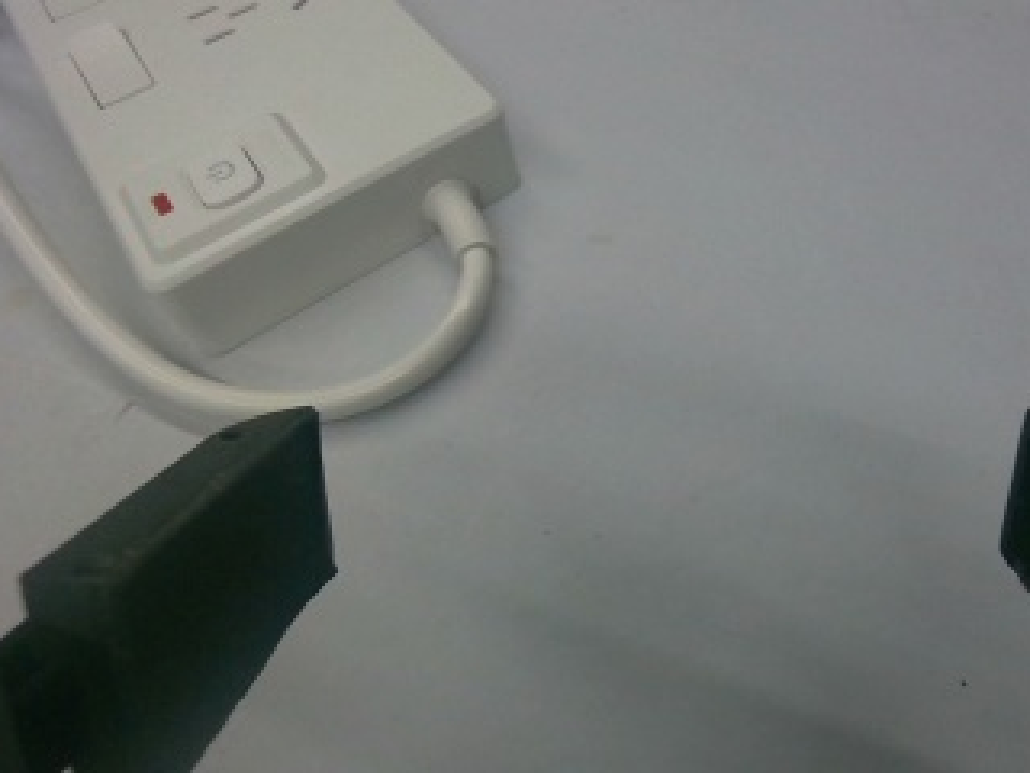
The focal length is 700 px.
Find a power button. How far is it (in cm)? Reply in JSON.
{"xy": [220, 172], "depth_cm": 14.9}
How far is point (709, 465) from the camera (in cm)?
14.1
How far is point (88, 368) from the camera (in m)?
0.159
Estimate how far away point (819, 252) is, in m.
0.166
